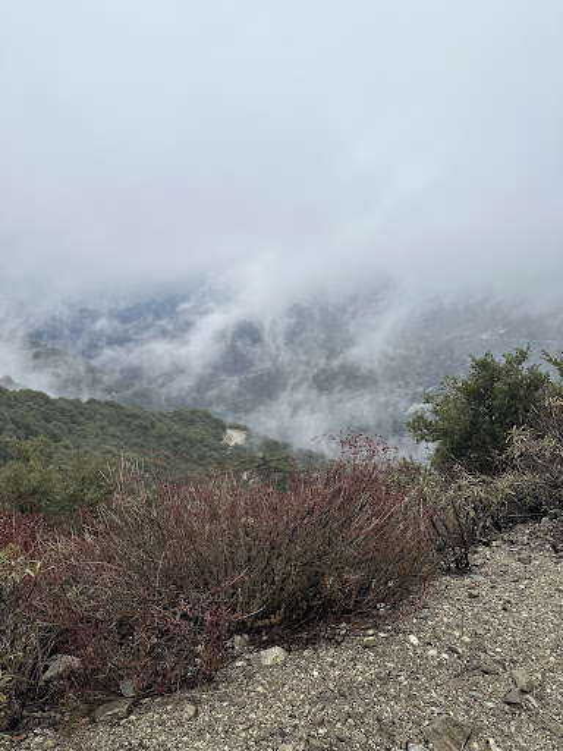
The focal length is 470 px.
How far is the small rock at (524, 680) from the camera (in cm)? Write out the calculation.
Opposite edges: (514, 671), (531, 692)
Physical span ≈ 15.5 cm
Span in the image = √((531 − 514)² + (692 − 671)²) = 27 px
Distance from the camera = focal length × physical span / span in the image = 470 × 15.5 / 27 = 269.8 cm
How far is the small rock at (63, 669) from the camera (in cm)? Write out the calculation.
Opposite edges: (41, 679), (80, 660)
Physical span ≈ 27.8 cm
Span in the image = √((80 − 41)² + (679 − 660)²) = 43 px
Distance from the camera = focal length × physical span / span in the image = 470 × 27.8 / 43 = 303.9 cm
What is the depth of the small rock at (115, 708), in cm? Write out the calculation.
Opposite edges: (93, 713), (132, 706)
Physical span ≈ 22.6 cm
Span in the image = √((132 − 93)² + (713 − 706)²) = 40 px
Distance from the camera = focal length × physical span / span in the image = 470 × 22.6 / 40 = 265.6 cm
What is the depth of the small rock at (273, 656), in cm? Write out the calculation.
Opposite edges: (259, 656), (287, 656)
Physical span ≈ 17.7 cm
Span in the image = 287 − 259 = 28 px
Distance from the camera = focal length × physical span / span in the image = 470 × 17.7 / 28 = 297.1 cm
